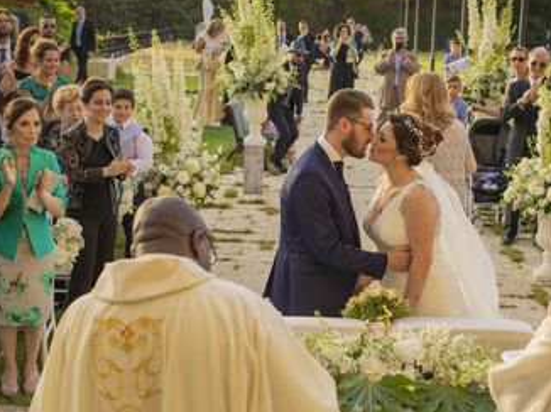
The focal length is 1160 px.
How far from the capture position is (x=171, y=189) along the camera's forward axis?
34.3ft

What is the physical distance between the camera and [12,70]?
11281 mm

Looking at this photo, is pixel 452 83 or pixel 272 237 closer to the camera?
pixel 272 237

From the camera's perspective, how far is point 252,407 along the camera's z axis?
11.7 ft

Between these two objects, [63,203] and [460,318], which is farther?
[63,203]

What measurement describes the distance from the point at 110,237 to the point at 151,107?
6.17ft

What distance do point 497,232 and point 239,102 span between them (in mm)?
5350

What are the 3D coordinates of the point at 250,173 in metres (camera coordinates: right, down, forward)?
(-0.34, -0.45, 16.07)

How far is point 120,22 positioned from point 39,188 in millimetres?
51545

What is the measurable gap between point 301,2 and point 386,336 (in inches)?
2724

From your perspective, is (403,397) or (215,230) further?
(215,230)

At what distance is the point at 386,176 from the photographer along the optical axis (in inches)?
246

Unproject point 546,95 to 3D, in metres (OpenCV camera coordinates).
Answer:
(2.71, -1.11, 11.56)

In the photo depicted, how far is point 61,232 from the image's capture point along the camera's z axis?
835 centimetres

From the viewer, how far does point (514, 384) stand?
12.4 feet

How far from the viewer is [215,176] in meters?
10.8

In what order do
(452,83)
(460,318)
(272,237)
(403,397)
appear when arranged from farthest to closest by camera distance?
1. (452,83)
2. (272,237)
3. (460,318)
4. (403,397)

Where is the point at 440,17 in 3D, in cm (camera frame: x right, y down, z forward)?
(1134, -1292, 8001)

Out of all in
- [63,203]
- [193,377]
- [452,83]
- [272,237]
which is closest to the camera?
[193,377]

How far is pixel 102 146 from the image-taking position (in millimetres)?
9082

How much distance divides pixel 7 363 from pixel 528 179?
229 inches

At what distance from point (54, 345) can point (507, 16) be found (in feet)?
54.9

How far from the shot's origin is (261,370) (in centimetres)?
357
